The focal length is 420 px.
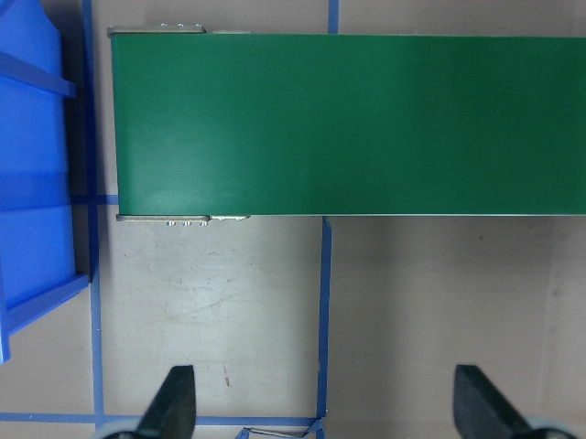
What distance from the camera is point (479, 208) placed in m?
0.366

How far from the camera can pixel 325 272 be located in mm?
443

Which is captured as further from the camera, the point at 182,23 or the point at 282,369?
the point at 282,369

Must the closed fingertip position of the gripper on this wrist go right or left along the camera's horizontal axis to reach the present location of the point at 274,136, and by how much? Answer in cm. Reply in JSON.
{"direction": "left", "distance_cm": 3.0}

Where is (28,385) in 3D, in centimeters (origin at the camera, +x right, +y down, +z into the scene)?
(-28.5, 17.6, 45.2)

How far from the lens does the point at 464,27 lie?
417mm

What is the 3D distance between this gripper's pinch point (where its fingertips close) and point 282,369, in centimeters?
31.3

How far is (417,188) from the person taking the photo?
363 millimetres

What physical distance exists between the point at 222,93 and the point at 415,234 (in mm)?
237

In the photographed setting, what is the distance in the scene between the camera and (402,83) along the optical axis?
0.354 metres

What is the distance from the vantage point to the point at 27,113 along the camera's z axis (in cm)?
34.7

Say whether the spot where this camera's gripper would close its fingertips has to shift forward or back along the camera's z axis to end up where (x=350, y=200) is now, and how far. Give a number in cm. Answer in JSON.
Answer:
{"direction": "forward", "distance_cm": 20.3}

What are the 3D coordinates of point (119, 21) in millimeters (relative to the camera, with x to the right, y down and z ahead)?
(-170, -194, 410)

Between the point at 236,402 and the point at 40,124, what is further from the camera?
the point at 236,402

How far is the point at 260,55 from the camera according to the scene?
1.144 ft

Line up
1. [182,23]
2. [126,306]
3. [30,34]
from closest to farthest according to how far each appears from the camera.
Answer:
[30,34] < [182,23] < [126,306]

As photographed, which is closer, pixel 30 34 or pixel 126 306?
pixel 30 34

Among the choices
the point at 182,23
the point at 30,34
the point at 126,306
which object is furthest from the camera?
the point at 126,306

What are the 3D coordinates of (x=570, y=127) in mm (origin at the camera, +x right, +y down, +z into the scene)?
(235, -80, 361)

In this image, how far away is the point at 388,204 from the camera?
0.364 metres

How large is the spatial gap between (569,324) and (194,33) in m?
0.474

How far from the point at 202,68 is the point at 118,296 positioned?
9.83 inches

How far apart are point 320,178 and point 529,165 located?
0.180 m

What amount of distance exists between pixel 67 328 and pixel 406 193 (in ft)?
1.215

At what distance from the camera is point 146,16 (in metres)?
0.410

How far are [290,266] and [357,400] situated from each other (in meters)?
0.165

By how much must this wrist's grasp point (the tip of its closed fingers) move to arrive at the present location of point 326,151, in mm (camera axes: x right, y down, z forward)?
(14, -117, 199)
